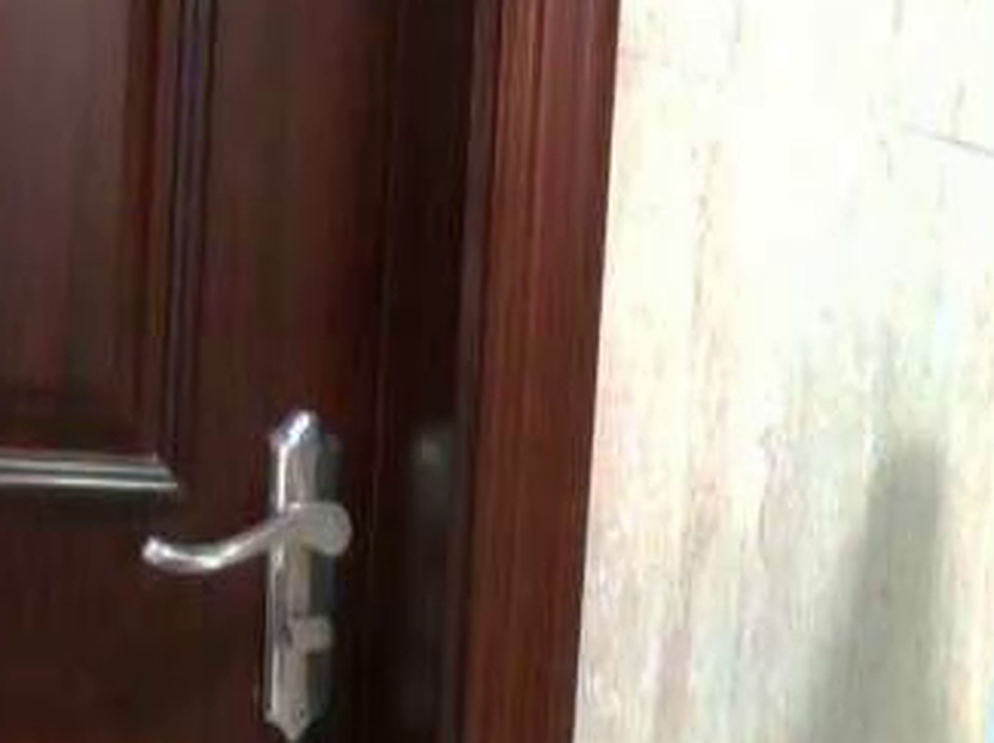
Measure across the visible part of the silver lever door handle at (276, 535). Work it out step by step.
True size ≈ 11.8 cm
Edges: (142, 553), (351, 526)
Size in the image = √((351 − 142)² + (553 − 526)²) = 211 px
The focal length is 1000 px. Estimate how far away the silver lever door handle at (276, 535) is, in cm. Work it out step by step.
Distance from the camera = focal length × true size / size in the image = 1000 × 11.8 / 211 = 55.9 cm
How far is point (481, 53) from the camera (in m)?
0.542
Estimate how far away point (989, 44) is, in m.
0.685
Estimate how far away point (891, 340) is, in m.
0.660
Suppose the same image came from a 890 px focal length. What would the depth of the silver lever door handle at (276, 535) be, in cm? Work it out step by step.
Distance from the camera = focal length × true size / size in the image = 890 × 11.8 / 211 = 49.8 cm
